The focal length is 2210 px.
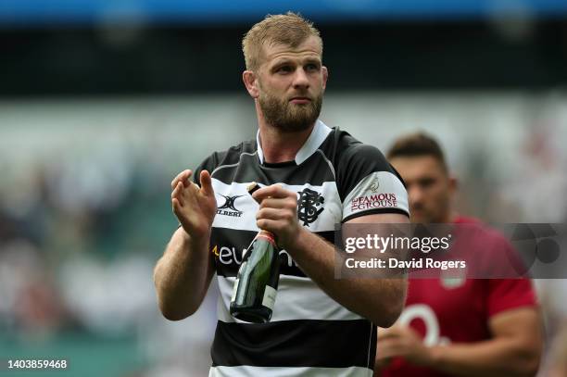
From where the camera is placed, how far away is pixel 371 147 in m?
9.04

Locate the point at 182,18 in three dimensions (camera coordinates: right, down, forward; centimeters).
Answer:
(-203, -342, 4453)

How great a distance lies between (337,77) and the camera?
45937mm

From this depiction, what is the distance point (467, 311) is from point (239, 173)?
276cm

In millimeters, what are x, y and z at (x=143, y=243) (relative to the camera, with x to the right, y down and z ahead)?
(-2431, 947, 38219)

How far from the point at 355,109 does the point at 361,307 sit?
3565cm

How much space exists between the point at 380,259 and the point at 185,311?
126 cm

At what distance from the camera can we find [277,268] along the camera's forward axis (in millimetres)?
8281

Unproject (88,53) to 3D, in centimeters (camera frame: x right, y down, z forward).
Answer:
(-427, -296, 4834)

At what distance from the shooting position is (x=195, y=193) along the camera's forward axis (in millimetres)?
8977

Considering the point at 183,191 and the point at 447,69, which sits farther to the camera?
the point at 447,69

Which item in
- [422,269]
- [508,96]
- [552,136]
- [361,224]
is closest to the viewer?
[361,224]

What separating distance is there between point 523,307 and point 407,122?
3189cm

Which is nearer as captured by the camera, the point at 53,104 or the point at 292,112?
the point at 292,112

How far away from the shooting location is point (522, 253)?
12.0 metres

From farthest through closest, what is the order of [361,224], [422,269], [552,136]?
1. [552,136]
2. [422,269]
3. [361,224]

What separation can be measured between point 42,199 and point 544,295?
1726 centimetres

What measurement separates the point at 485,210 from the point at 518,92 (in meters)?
13.0

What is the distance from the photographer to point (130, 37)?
48.3m

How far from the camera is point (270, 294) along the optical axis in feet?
27.0

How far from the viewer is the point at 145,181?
134 ft

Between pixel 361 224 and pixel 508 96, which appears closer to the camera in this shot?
pixel 361 224

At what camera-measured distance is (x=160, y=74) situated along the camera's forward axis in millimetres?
47250
